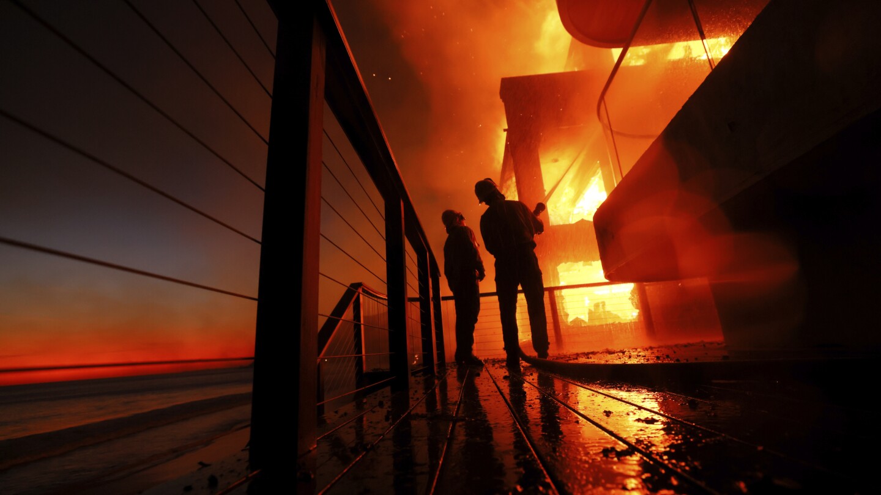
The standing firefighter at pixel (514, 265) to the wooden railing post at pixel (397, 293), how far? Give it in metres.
around 1.38 metres
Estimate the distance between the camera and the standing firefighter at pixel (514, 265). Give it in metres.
around 3.63 metres
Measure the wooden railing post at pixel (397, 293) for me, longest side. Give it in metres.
around 1.17 metres
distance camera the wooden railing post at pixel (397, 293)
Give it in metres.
around 2.59 metres
